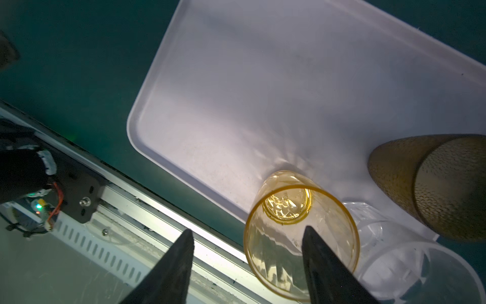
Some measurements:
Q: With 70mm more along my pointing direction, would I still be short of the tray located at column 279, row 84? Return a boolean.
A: True
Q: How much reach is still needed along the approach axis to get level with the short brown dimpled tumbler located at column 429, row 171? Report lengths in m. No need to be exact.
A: 0.04
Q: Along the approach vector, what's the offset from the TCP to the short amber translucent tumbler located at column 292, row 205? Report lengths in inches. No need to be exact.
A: 4
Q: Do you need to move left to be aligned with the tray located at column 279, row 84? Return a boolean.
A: False
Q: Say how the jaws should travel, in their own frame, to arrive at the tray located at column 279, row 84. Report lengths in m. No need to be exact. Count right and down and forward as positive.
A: [0.05, -0.05, 0.15]
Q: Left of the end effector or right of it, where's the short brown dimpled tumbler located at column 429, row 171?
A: right
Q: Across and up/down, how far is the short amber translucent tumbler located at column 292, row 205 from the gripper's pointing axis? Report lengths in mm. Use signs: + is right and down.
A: [62, 78]
